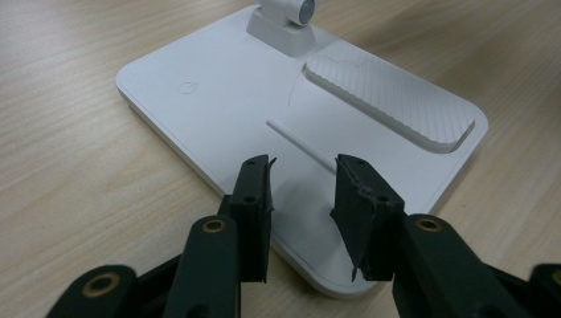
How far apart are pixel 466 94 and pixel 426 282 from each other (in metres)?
0.171

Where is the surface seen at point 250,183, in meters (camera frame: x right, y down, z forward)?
(-0.008, 0.007, 0.078)

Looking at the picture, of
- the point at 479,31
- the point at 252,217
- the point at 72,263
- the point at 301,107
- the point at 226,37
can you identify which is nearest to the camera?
the point at 252,217

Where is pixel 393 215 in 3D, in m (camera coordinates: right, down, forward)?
(0.027, 0.014, 0.070)

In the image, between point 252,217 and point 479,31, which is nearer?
point 252,217

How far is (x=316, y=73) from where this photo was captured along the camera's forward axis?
0.155 meters

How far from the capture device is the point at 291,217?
111 mm

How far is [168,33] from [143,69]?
0.211 feet

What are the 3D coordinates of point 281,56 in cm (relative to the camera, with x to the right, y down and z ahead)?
(0.0, -6.1, 17.1)

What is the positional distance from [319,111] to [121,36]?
16.4cm

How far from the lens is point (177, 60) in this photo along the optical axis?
169mm

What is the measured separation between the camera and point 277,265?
112 mm

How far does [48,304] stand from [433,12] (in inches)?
12.63

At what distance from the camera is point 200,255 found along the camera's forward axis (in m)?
0.058

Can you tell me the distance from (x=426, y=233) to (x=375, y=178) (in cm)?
2.2

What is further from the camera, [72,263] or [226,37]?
[226,37]

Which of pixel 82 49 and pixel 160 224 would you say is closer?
pixel 160 224

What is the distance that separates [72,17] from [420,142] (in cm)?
26.3

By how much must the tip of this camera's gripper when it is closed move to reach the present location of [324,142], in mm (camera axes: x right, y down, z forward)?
(11, -15, 19)

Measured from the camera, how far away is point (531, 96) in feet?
0.609

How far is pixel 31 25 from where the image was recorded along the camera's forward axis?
212 mm

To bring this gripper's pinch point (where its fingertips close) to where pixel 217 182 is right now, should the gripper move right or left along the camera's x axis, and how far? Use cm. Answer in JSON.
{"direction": "left", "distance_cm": 3.6}

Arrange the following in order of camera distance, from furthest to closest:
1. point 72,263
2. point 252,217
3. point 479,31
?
point 479,31, point 72,263, point 252,217

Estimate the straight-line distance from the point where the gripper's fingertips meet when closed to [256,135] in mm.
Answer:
36

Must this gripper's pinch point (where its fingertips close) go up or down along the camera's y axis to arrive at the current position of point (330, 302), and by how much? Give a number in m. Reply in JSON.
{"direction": "down", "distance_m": 0.045}

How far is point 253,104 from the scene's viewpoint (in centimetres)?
14.7

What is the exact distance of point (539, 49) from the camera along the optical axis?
22.1 centimetres
